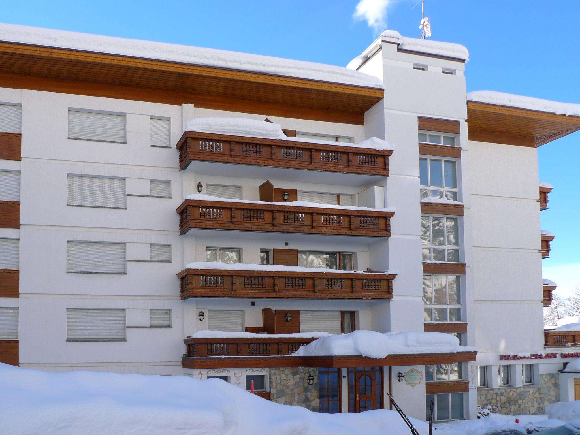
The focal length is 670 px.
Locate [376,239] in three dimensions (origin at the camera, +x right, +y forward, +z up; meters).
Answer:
(4.00, 31.09, -1.02)

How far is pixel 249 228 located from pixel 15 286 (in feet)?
31.3

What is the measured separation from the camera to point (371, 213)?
99.0 ft

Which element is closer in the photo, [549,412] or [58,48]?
[58,48]

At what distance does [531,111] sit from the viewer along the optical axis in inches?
1344

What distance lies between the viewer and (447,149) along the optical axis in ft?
108

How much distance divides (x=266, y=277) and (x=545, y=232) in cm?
1847

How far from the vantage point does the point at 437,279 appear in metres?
32.2

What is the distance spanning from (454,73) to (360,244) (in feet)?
33.2

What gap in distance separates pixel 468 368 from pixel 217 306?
12.0 meters

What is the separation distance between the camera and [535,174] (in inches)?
1444

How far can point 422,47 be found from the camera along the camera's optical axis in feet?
108

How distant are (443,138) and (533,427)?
1413 centimetres

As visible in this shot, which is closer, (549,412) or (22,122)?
(22,122)

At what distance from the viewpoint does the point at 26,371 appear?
1276cm

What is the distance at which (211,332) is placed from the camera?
2698 centimetres

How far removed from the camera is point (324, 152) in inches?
1190

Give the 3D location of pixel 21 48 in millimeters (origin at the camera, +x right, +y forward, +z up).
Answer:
(-10374, 25859, 6528)

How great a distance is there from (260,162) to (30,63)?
1003 cm

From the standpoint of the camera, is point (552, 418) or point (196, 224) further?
point (552, 418)

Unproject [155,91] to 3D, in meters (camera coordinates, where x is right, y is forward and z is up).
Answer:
(-5.91, 29.47, 5.56)
